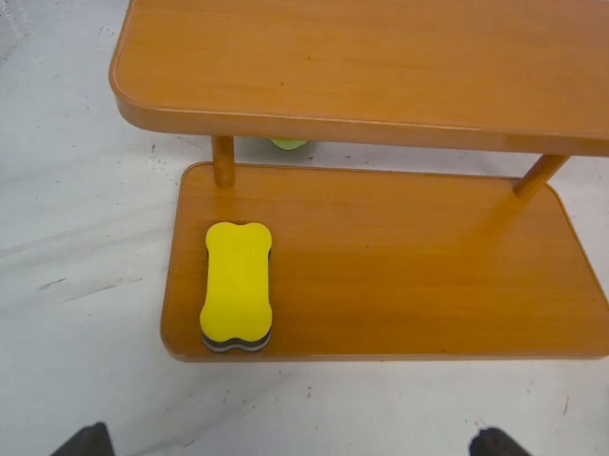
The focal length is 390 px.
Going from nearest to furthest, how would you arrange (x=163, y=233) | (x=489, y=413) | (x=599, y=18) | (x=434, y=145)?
(x=434, y=145)
(x=599, y=18)
(x=489, y=413)
(x=163, y=233)

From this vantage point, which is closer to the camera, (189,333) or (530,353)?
(189,333)

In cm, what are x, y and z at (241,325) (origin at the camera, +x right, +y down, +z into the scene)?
(-3.5, 5.0, 21.4)

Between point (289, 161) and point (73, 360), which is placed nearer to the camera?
point (73, 360)

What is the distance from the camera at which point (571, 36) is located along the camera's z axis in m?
0.188

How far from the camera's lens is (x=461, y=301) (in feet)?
0.860

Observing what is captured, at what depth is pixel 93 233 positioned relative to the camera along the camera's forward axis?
262mm

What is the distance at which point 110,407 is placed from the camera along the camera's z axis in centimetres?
21.1

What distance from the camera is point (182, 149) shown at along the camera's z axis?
0.309 metres

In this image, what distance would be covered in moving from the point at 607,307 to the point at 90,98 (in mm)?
420

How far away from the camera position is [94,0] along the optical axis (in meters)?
0.393

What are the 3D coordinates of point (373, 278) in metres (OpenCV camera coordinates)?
(0.045, 0.031, 0.262)

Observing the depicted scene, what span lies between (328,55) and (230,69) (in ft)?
0.131

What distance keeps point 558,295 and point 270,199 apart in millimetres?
209

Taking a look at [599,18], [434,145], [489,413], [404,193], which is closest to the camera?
[434,145]

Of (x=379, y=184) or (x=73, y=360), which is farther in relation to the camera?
(x=379, y=184)

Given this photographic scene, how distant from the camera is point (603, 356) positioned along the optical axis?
259 millimetres

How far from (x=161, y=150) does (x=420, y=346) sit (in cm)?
23.0

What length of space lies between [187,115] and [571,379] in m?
0.273

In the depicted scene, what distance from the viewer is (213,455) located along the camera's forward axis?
20.6 cm

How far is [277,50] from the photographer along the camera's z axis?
0.508ft

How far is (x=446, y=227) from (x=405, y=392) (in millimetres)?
117

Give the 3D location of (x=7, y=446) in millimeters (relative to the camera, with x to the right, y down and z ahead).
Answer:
(-150, 104, 195)
